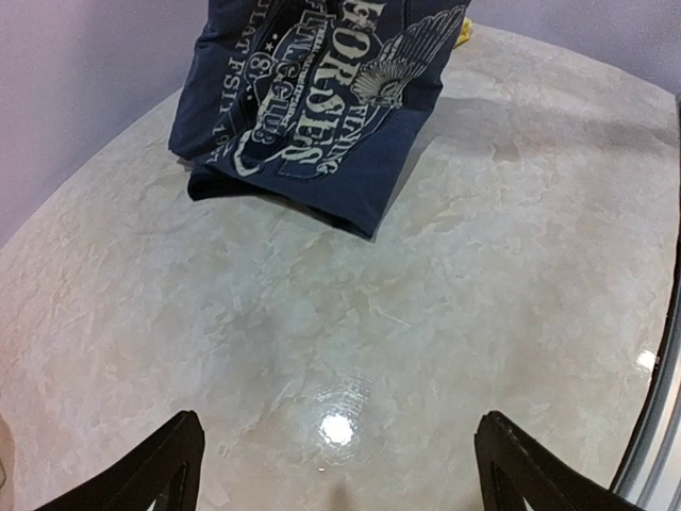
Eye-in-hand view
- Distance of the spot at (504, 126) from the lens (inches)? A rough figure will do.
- 14 inches.
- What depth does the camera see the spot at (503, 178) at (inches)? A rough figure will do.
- Approximately 12 inches.
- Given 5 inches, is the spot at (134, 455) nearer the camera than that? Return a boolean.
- True
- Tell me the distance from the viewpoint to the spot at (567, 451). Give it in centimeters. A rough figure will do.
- The camera is 17 centimeters from the spot at (567, 451).
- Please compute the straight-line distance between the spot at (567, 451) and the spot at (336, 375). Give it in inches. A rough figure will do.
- ~6 inches
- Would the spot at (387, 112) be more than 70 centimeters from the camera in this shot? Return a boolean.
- False
